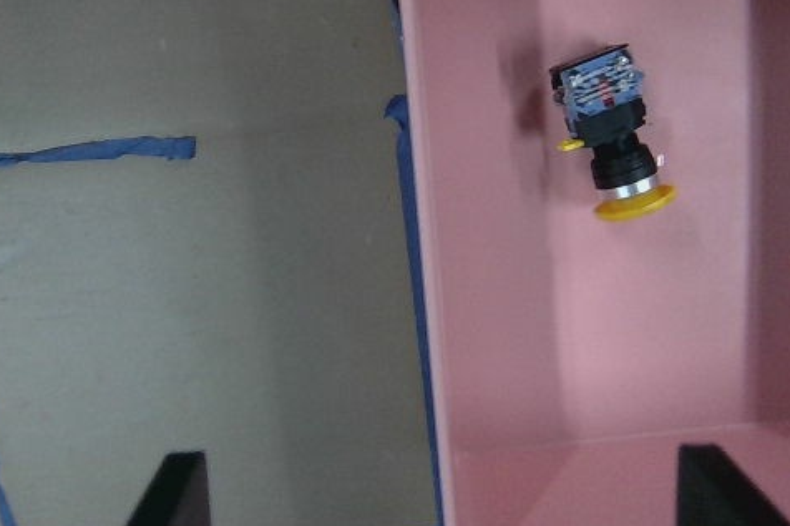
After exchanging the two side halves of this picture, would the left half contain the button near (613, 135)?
yes

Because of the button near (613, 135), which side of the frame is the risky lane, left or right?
right

